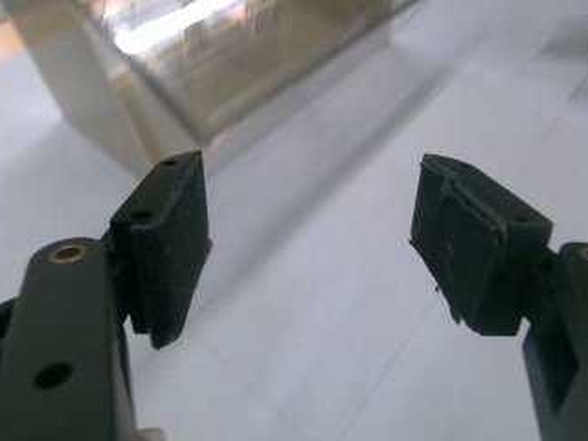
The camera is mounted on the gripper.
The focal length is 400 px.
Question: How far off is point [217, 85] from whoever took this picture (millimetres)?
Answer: 318 millimetres

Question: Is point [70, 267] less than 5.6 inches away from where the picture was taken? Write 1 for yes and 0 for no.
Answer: 1

